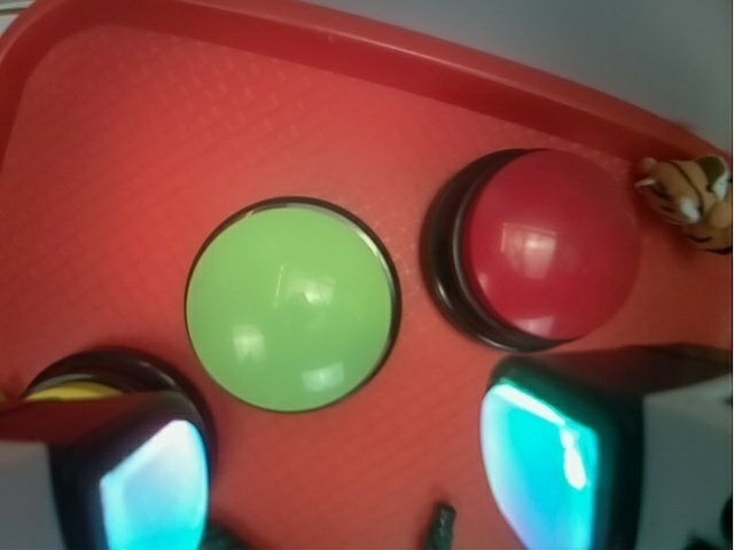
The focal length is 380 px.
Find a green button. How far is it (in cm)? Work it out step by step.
Position in the image: (291, 295)
Opposite edges: (186, 305), (397, 305)
Size in the image = 397 − 186 = 211 px
Real size ≈ 7.1 cm
Distance from the camera = focal length × real size ÷ size in the image = 380 × 7.1 ÷ 211 = 12.8 cm
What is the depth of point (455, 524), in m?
0.164
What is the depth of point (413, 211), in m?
0.161
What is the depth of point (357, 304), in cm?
12.7
